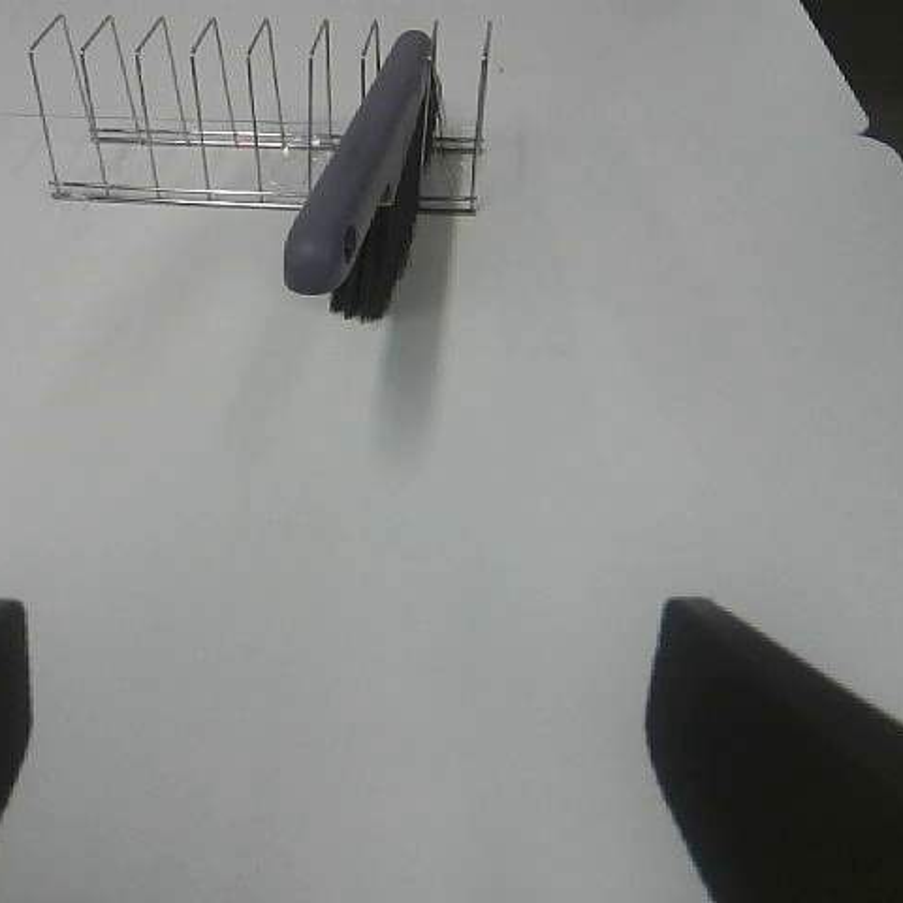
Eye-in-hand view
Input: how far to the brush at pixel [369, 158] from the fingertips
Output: I estimate 0.37 meters.
